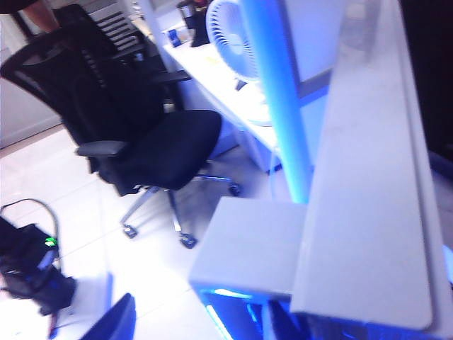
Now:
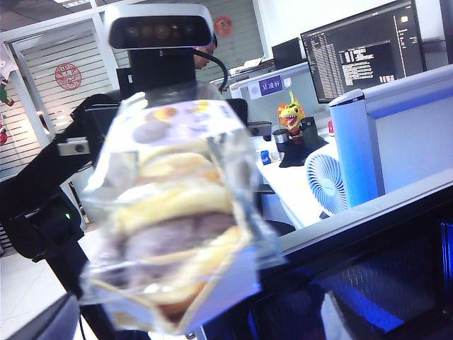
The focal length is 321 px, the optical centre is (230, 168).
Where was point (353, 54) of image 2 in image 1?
out of view
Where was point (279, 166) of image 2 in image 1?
[191, 45]
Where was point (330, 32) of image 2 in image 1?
out of view
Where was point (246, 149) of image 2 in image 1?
moved
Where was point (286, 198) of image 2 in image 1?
[200, 77]
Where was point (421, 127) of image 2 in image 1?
out of view
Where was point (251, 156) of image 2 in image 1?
moved
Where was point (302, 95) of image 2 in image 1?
out of view
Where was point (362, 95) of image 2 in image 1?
out of view
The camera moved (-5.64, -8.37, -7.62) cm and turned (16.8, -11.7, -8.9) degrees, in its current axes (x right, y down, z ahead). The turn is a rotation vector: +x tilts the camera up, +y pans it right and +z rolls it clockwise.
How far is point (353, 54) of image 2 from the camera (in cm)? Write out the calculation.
Same point in image 1: out of view, so can't triangulate
Estimated depth ≈ 126.2 cm
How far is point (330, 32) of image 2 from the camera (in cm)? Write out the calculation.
Same point in image 1: out of view, so can't triangulate
Estimated depth ≈ 132.6 cm
